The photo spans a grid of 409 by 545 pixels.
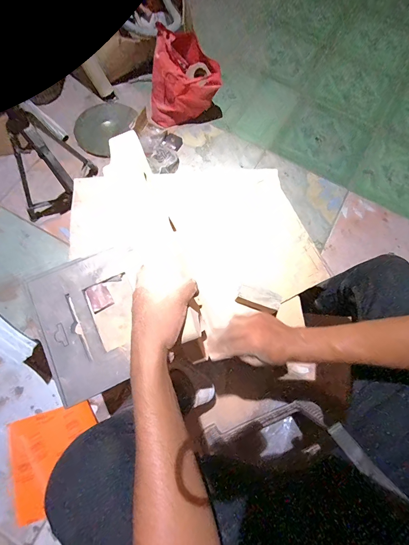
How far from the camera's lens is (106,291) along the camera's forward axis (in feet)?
1.987

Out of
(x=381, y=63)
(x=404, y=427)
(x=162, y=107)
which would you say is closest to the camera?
(x=404, y=427)

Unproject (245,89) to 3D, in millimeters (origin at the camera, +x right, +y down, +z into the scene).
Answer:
(197, -872, 1351)

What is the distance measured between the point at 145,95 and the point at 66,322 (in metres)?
1.187

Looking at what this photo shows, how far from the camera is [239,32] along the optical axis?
1.520m

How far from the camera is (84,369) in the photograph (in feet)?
1.841

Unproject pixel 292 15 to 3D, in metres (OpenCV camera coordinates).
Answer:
(0.440, -1.284, 1.415)

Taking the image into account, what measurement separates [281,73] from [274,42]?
15.5 cm

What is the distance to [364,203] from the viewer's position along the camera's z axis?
3.797 feet

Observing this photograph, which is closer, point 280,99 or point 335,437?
point 335,437

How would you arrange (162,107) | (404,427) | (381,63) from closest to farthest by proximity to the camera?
(404,427) → (162,107) → (381,63)

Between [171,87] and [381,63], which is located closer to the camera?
[171,87]

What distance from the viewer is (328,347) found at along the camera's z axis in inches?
16.66

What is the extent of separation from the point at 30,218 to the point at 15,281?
27.6cm

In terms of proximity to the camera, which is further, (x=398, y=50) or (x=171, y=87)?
(x=398, y=50)

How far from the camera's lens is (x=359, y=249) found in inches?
41.58

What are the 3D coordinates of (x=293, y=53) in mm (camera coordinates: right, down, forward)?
(462, -1137, 1470)

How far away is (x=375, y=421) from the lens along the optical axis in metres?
0.466

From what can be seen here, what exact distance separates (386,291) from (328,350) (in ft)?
0.730

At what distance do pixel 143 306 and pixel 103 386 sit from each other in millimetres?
303

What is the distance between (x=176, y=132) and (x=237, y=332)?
108.8 cm

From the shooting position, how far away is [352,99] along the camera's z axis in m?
1.318

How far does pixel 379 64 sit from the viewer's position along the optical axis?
1334 mm
